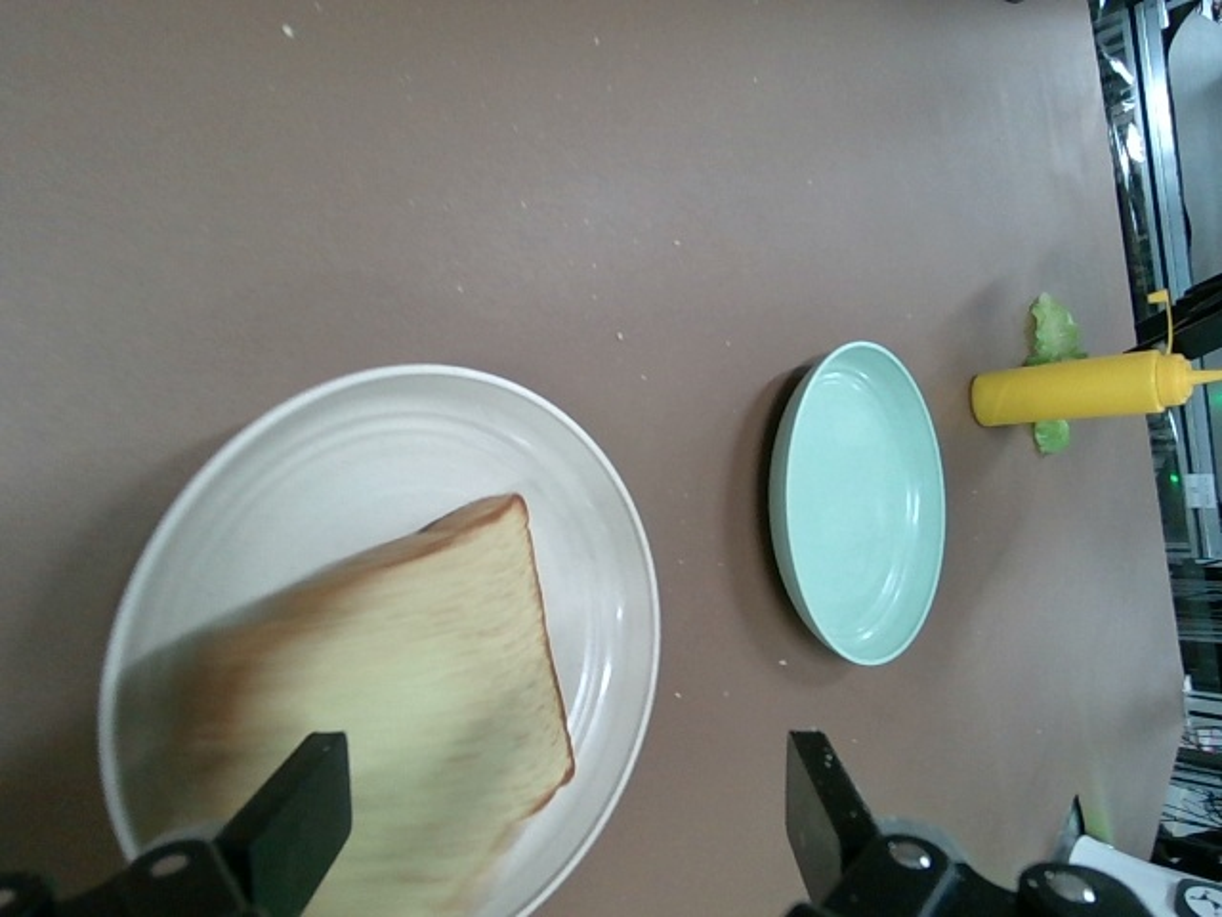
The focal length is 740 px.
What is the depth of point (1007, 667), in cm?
67.3
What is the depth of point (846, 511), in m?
0.477
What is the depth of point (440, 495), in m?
0.271
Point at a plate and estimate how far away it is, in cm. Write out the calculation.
Position in the image: (854, 482)
Edges: (857, 342), (857, 661)
Size in the image = 661 - 342 = 319 px
Physical size ≈ 19.7 cm
Depth = focal length · physical size / size in the image = 740 · 19.7 / 319 = 45.7 cm
